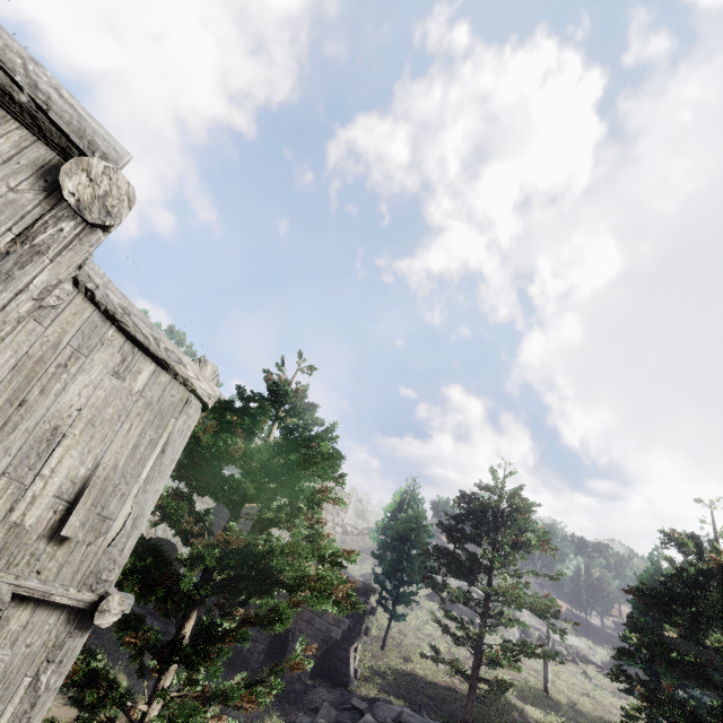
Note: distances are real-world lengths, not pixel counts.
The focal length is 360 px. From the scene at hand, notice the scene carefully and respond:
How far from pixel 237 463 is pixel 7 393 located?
369 centimetres

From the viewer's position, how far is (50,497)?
3717mm

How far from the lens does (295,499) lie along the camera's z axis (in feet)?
25.0

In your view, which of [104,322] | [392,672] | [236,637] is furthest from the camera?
[392,672]

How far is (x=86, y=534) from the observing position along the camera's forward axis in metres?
3.94

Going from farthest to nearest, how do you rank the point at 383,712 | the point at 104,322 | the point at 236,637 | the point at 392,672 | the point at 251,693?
1. the point at 392,672
2. the point at 383,712
3. the point at 251,693
4. the point at 236,637
5. the point at 104,322

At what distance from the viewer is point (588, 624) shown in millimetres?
57344

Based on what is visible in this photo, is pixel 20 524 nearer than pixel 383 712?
Yes

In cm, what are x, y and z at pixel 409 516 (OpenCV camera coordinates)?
(345, 1117, 2598)

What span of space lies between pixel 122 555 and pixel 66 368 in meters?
2.22

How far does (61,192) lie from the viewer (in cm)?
224

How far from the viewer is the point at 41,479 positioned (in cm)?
368

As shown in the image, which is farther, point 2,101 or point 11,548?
point 11,548

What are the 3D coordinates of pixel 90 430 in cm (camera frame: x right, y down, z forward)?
(-305, 78, 407)

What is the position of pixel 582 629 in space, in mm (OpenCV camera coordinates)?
(35912, 43627, 58781)

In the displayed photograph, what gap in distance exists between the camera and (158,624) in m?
17.4

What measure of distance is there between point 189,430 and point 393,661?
2295cm

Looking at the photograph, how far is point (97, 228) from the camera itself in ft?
8.05

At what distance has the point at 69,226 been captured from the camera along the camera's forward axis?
226cm

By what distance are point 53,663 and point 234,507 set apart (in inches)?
167

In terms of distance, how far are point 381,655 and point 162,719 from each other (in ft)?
68.0

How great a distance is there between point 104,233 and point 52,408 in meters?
2.37
